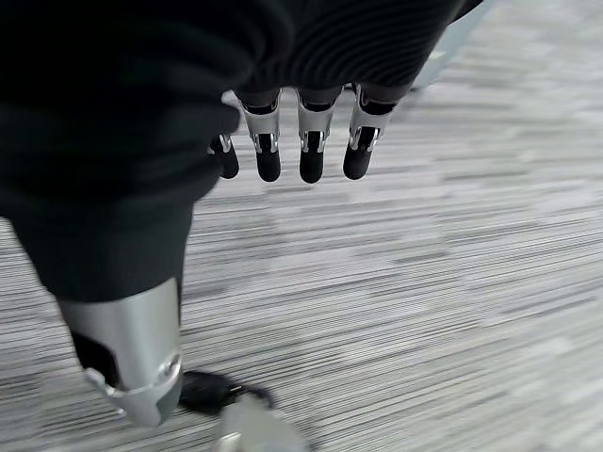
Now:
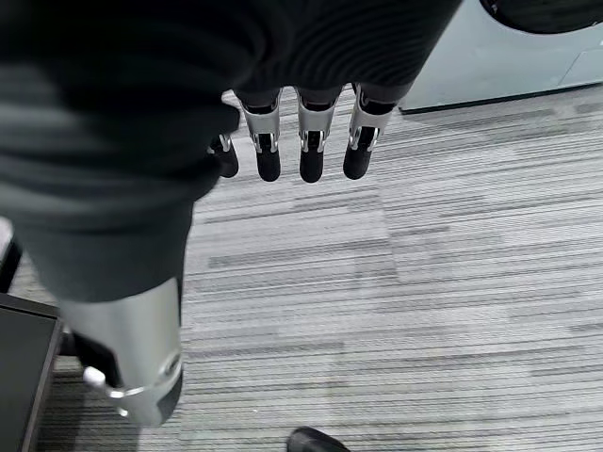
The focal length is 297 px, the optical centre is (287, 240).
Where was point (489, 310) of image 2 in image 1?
[342, 251]
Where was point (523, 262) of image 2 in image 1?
[365, 214]
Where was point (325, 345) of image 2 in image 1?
[206, 291]
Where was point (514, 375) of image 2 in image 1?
[359, 298]
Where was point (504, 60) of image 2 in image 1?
hidden
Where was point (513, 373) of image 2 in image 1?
[357, 297]
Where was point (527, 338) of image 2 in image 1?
[367, 270]
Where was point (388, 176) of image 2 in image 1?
hidden
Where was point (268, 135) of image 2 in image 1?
on the gripper
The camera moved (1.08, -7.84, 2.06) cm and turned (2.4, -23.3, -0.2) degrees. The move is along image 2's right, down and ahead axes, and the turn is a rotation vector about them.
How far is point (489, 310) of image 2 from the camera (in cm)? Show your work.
In image 1: (342, 251)
Lens distortion: small
Without the rotation = (342, 251) rotated by (-2.4, 23.3, 0.2) degrees = (486, 267)
Disparity in y = 267 - 310 = -43 px
Pixels from centre = 267 - 240 = 27 px
Depth = (focal length * move down - pixels from centre * move ahead) / disparity = (297 * (-7.84) - 27 * 2.06) / (-43) = (-2328.48 - 55.62) / (-43) = -2384.1 / (-43) = 55.4 cm
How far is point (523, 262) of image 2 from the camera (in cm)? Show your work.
In image 1: (365, 214)
Lens distortion: small
Without the rotation = (365, 214) rotated by (-2.4, 23.3, 0.2) degrees = (519, 223)
Disparity in y = 223 - 262 = -39 px
Pixels from centre = 223 - 240 = -17 px
Depth = (focal length * move down - pixels from centre * move ahead) / disparity = (297 * (-7.84) - (-17) * 2.06) / (-39) = (-2328.48 - (-35.02)) / (-39) = -2293.46 / (-39) = 58.8 cm
